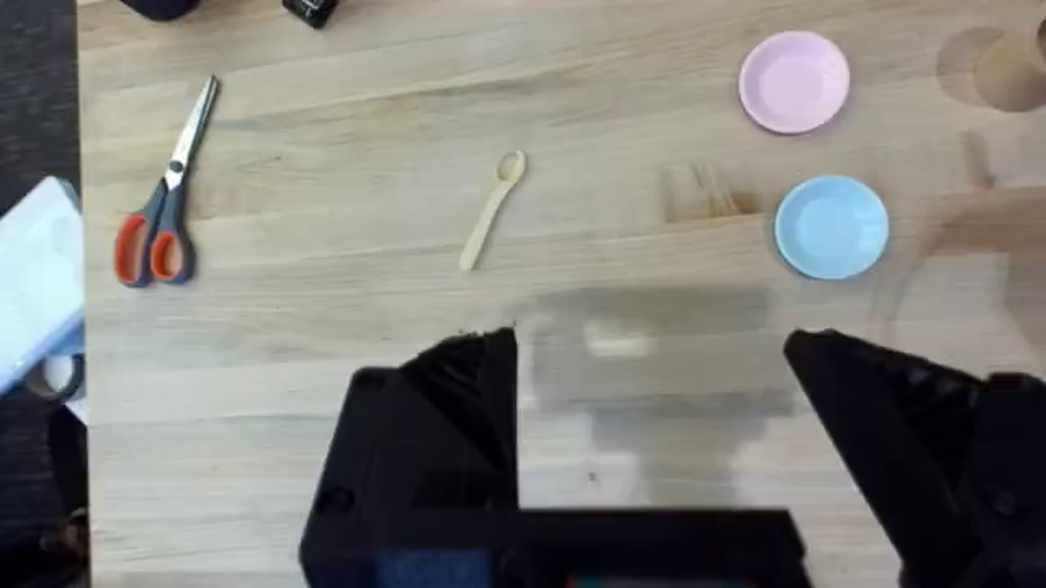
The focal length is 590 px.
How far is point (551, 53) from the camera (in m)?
0.503
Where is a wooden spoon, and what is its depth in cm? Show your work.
Location: (491, 208)
Edge pixels: (461, 269), (520, 151)
Apparent size = √((520 - 461)² + (269 - 151)²) = 132 px
Real size ≈ 11.2 cm
Depth = focal length · real size / apparent size = 590 · 11.2 / 132 = 50.1 cm
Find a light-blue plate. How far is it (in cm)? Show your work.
Location: (831, 226)
Edge pixels: (831, 175), (831, 280)
Apparent size = 280 - 175 = 105 px
Real size ≈ 7.9 cm
Depth = focal length · real size / apparent size = 590 · 7.9 / 105 = 44.4 cm
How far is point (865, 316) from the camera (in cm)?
44.9
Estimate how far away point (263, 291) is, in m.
0.538
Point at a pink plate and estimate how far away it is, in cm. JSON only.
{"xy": [795, 82], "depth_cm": 46.2}
